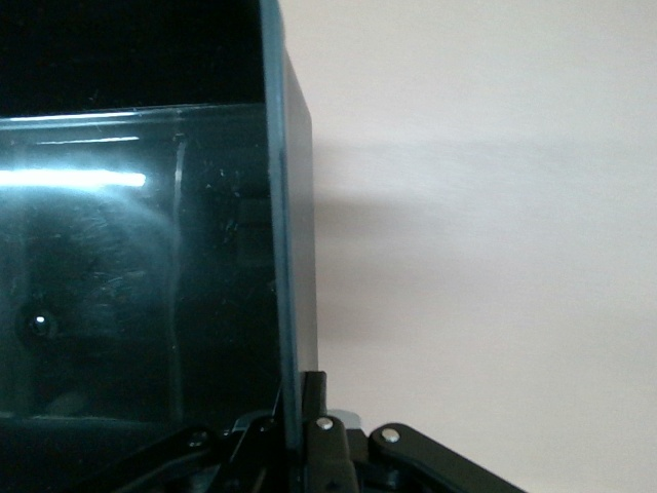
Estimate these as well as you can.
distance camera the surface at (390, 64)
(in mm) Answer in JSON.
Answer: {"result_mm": 288}
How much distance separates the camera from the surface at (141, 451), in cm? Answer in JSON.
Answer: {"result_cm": 10.5}
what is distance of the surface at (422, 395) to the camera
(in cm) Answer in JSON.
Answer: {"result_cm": 31.6}
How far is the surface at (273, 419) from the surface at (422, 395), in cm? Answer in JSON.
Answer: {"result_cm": 22.6}
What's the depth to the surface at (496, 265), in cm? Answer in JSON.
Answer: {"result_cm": 29.8}
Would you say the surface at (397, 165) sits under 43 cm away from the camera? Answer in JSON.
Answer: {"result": true}
